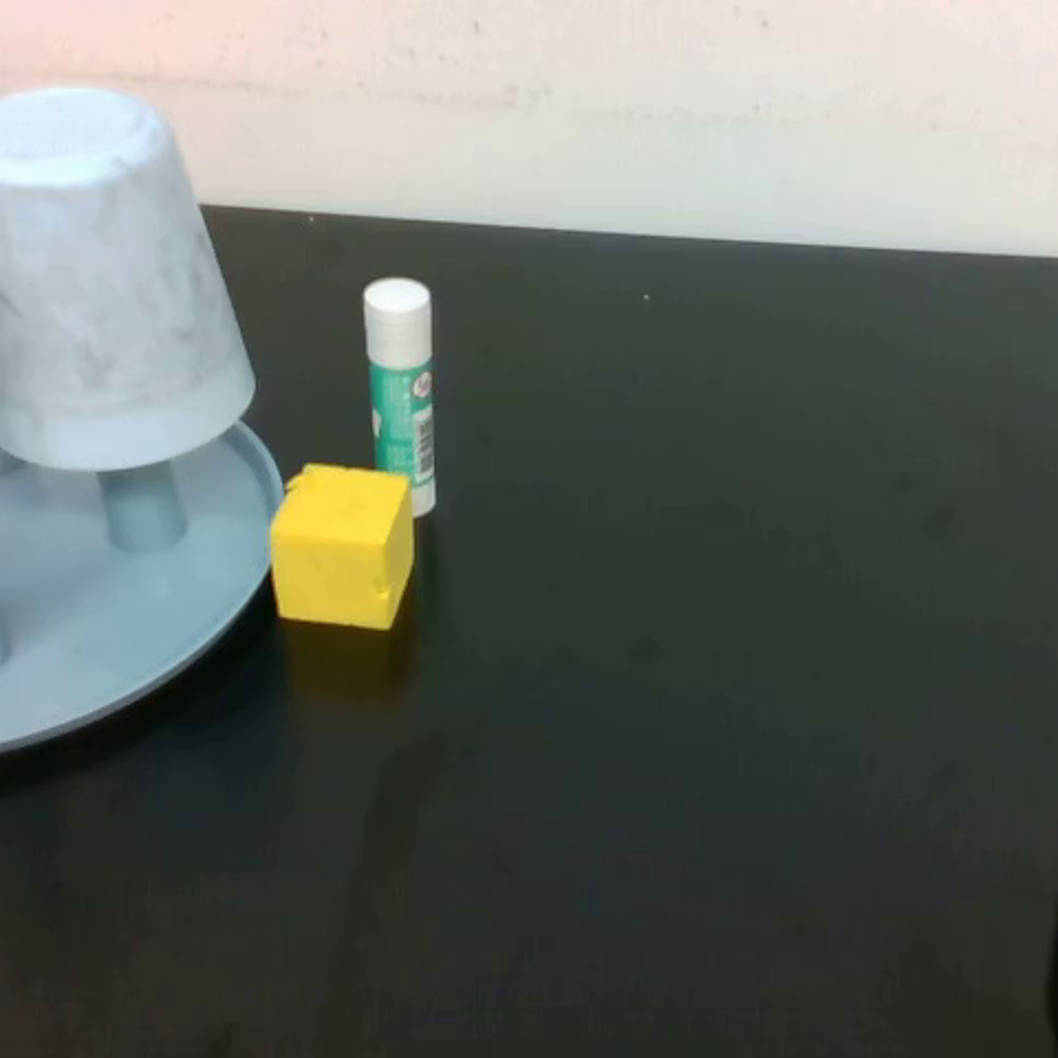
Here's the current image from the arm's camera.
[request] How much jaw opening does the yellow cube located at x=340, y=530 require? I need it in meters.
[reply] 0.039 meters
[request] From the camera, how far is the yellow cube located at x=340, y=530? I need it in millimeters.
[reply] 339 millimeters
